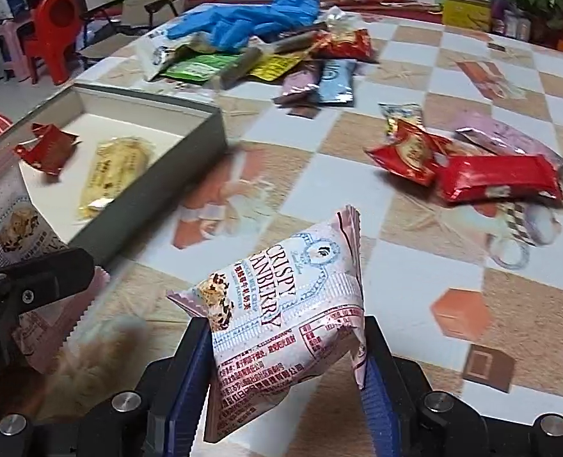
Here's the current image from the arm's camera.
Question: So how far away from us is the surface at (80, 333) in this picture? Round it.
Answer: Roughly 19 cm.

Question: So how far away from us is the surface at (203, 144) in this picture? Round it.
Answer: Roughly 26 cm.

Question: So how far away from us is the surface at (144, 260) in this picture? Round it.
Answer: Roughly 22 cm.

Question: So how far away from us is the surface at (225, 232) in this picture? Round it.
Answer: Roughly 23 cm.

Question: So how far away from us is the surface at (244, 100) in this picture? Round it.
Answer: Roughly 34 cm.

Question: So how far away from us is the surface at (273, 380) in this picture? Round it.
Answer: Roughly 10 cm.

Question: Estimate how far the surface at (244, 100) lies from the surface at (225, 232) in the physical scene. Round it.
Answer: Roughly 16 cm.

